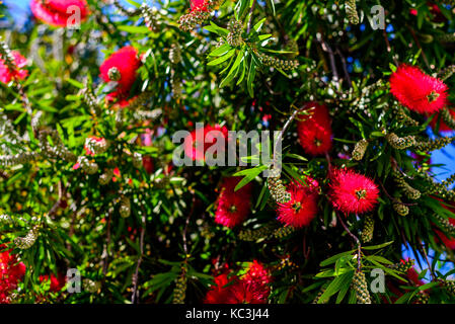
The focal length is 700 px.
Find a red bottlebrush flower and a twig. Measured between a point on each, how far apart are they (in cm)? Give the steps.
Red bottlebrush flower: pixel (419, 90), depth ≈ 103.0 cm
Twig: pixel (139, 260), depth ≈ 111.5 cm
Difference across the image ≈ 49.7 cm
Depth difference = 111.5 − 103.0 = 8.5 cm
Distance = √(difference across the image² + depth difference²) = √(49.7² + 8.5²) = 50.4 cm
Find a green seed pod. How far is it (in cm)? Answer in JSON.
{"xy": [180, 288], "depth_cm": 105.8}
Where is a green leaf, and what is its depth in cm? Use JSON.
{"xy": [134, 29], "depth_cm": 118.6}
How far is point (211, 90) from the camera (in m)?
1.301
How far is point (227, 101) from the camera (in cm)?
122.3
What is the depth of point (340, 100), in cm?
114.6
